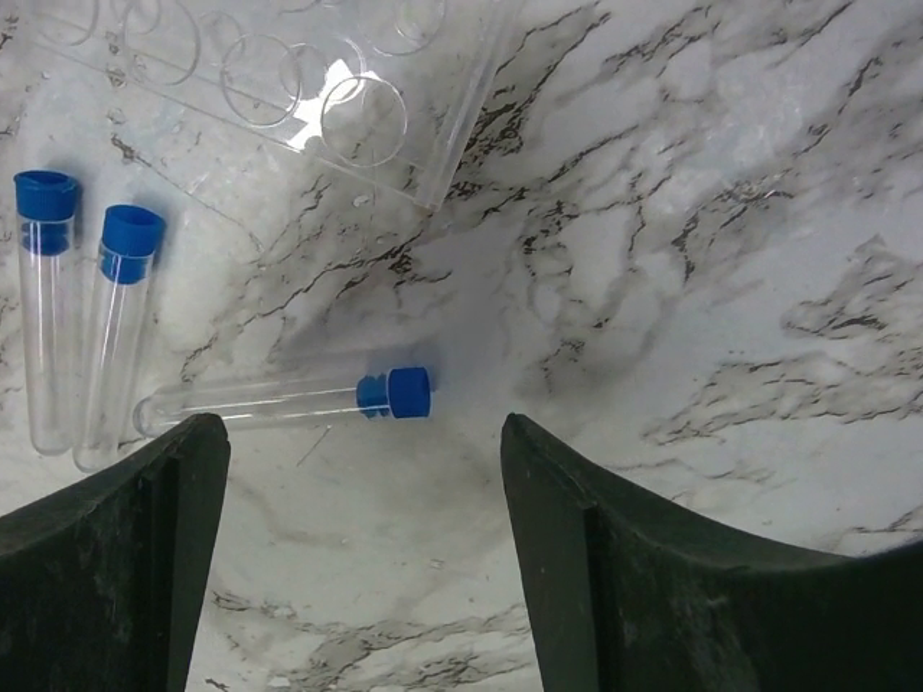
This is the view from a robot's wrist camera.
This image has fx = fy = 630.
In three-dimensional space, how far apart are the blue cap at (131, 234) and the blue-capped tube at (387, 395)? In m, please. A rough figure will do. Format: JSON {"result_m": 0.07}
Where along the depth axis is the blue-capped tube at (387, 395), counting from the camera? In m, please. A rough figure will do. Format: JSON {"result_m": 0.16}
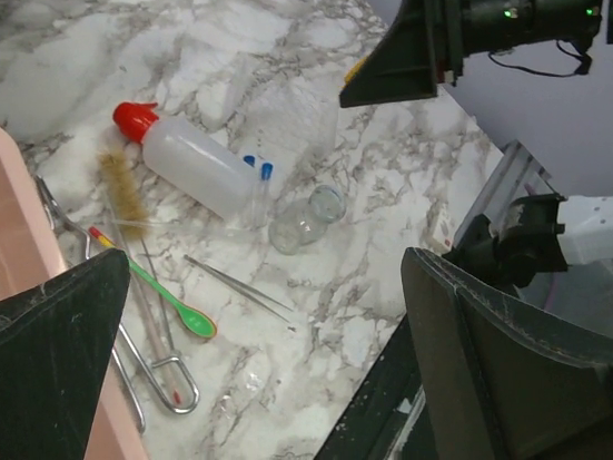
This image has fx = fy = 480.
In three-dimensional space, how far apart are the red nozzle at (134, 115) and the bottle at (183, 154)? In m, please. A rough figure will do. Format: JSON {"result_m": 0.06}
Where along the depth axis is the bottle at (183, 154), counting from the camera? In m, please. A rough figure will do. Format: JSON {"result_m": 0.46}
